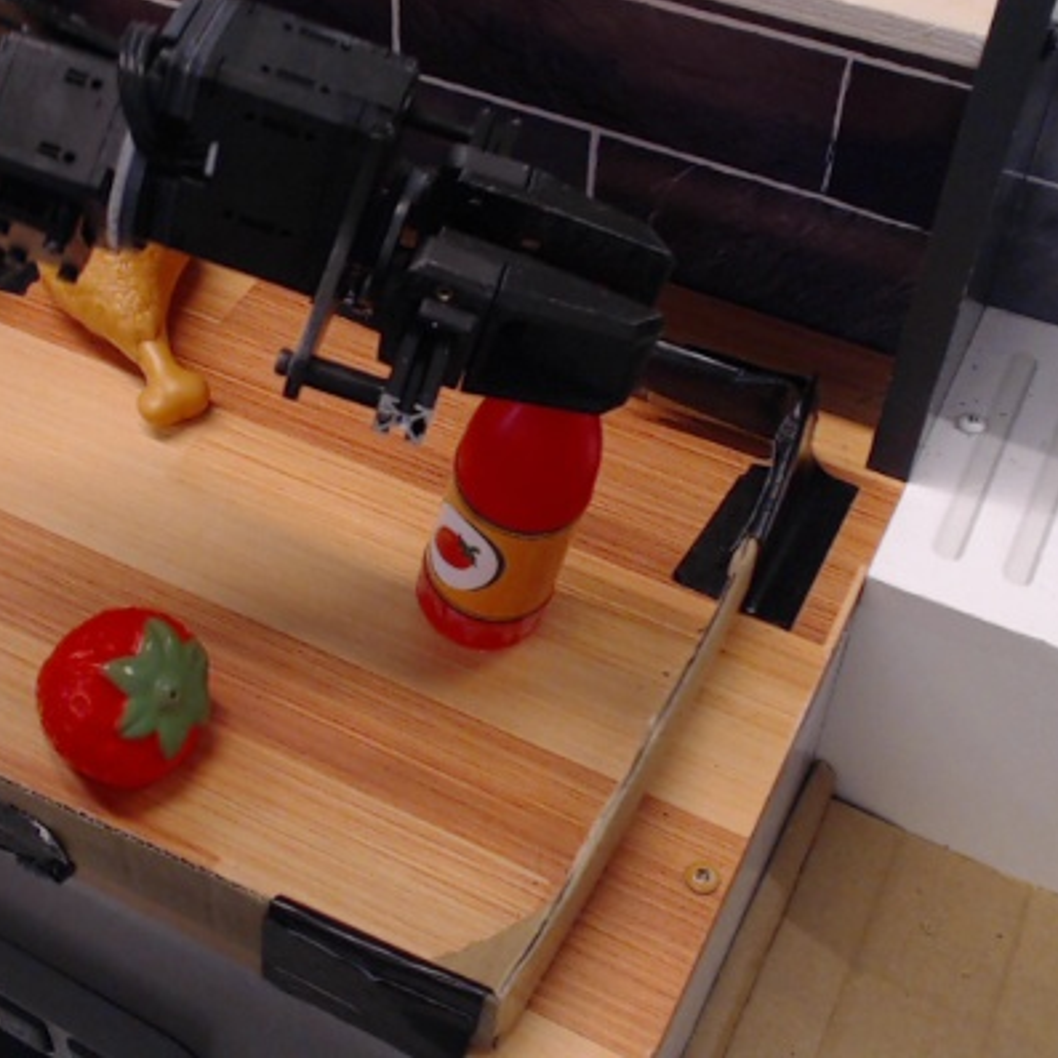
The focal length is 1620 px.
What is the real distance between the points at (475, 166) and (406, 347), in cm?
5.1
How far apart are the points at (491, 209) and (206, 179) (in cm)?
6.0
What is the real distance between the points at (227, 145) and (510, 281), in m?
0.060
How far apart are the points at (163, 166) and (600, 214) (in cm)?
9.0
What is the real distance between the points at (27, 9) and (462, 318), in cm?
11.0
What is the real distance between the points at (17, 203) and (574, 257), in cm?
11.5
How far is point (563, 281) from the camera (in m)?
0.315
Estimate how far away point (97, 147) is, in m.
0.322
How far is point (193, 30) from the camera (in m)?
0.306
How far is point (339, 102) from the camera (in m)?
0.301
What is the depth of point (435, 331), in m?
0.309
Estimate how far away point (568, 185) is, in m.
0.338
